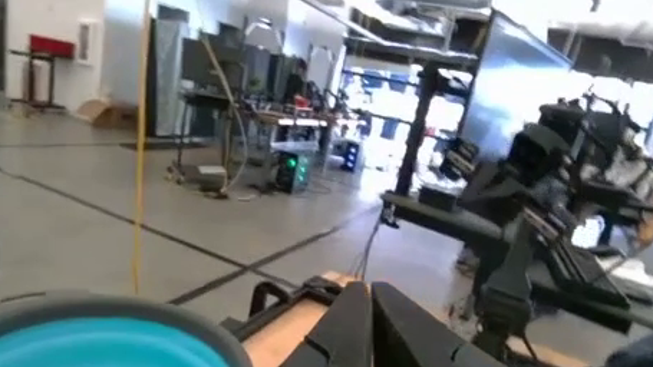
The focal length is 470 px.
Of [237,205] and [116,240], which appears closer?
[116,240]

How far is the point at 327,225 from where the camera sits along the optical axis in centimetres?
444.5

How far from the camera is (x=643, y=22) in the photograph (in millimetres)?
4768

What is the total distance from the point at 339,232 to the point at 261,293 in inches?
135.71

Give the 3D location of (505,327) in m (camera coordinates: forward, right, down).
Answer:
(0.830, 0.327, 0.263)

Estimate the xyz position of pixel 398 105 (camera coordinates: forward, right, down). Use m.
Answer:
(5.950, 0.901, -0.975)

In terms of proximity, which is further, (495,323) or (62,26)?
(62,26)

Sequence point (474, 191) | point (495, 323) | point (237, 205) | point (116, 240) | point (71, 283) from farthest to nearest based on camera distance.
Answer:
point (237, 205) → point (116, 240) → point (71, 283) → point (495, 323) → point (474, 191)

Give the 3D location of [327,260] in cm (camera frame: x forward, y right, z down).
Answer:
(360.9, 0.9, 60.4)

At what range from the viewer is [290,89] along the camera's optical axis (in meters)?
5.779

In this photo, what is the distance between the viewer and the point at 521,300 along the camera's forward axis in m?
0.807

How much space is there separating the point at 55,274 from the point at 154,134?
408.3cm

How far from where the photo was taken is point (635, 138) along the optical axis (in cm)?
348.6

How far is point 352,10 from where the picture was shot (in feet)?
19.523

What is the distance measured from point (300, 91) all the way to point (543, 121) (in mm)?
5390

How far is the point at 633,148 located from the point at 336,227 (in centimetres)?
248.7

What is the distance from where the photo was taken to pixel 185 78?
15.644 feet

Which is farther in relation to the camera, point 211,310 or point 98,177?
point 98,177

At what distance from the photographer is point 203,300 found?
2.589 meters

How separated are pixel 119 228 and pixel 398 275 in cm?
211.4

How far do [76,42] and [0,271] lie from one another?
4.677 m

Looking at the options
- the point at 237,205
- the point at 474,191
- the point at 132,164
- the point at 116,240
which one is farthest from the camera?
the point at 132,164

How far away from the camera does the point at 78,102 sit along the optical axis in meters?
6.437
